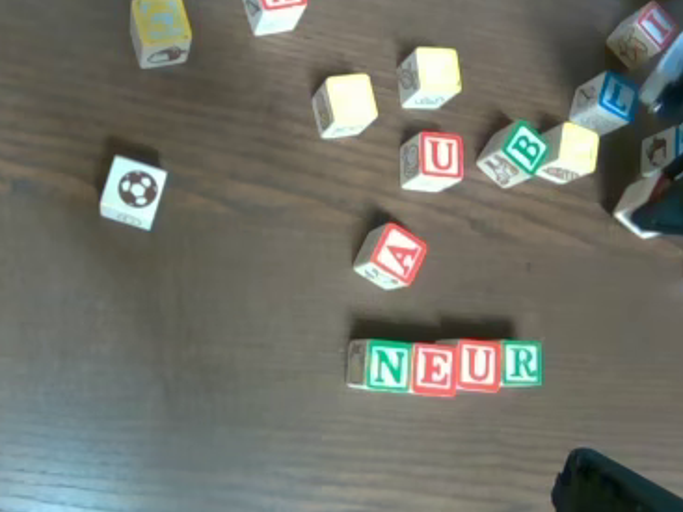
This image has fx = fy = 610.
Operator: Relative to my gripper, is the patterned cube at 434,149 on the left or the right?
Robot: right
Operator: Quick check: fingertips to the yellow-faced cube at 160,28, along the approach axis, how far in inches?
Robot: 12.2 inches
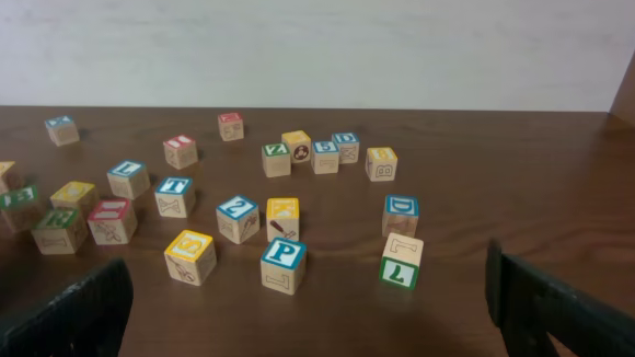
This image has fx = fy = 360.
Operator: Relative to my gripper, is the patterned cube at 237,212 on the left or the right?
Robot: left
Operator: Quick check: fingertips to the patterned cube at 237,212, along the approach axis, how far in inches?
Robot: 8.3 inches
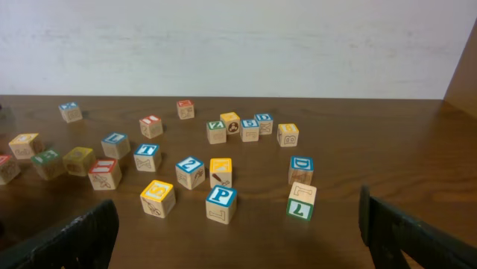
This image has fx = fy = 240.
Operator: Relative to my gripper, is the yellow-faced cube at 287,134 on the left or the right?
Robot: right
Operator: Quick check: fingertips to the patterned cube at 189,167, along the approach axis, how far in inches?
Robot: 8.4 inches
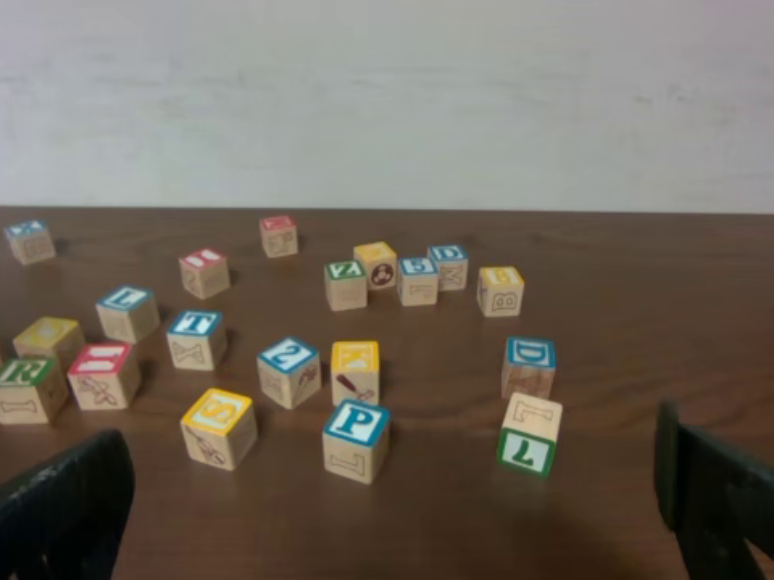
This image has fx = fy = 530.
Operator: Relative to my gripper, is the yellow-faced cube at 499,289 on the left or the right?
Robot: right
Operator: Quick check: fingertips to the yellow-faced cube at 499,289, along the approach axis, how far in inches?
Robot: 12.4 inches
